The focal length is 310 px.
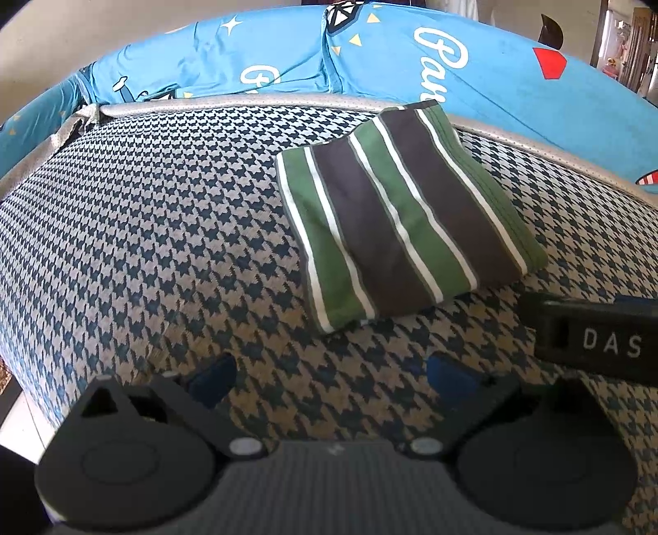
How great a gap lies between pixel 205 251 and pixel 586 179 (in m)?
0.504

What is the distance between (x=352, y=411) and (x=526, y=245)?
17.5 cm

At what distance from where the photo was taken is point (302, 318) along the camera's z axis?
0.208m

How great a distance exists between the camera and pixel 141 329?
0.199 m

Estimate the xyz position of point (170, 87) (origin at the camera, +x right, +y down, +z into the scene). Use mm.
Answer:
(-339, -403, 465)

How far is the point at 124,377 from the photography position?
17.4 cm

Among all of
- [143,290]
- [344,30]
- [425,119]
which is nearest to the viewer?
[143,290]

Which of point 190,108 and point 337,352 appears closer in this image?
point 337,352

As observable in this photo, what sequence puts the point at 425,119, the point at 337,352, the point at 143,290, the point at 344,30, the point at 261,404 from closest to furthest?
the point at 261,404, the point at 337,352, the point at 143,290, the point at 425,119, the point at 344,30

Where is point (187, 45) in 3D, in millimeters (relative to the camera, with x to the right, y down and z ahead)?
(-290, -466, 410)

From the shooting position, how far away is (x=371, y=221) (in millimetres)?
233

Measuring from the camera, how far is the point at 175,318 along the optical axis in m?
0.204

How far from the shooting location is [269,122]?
0.384 m

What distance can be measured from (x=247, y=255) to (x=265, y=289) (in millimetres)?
41

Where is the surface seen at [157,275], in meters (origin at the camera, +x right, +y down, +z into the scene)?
(-0.155, -0.008, 0.234)

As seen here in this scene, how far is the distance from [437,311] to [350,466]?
0.560ft

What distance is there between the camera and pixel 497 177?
0.299 meters

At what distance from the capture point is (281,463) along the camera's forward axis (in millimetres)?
56

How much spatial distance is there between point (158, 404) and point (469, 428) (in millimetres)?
87

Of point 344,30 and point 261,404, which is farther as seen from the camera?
point 344,30

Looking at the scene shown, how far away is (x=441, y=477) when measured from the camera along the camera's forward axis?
0.165ft

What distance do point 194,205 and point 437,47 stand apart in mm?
398

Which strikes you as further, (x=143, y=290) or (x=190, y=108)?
(x=190, y=108)
